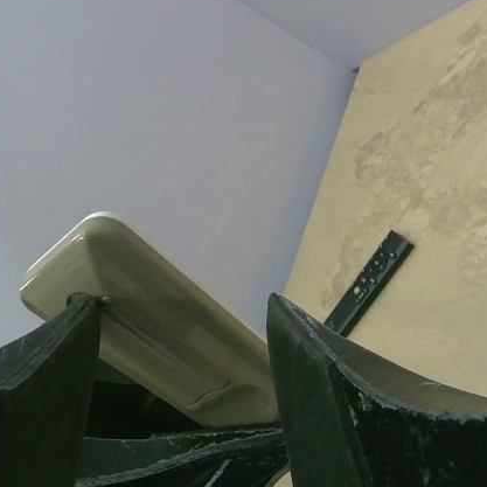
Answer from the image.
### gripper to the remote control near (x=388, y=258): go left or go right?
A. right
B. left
A

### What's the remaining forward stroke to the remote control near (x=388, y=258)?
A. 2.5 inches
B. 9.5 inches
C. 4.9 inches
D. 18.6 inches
B

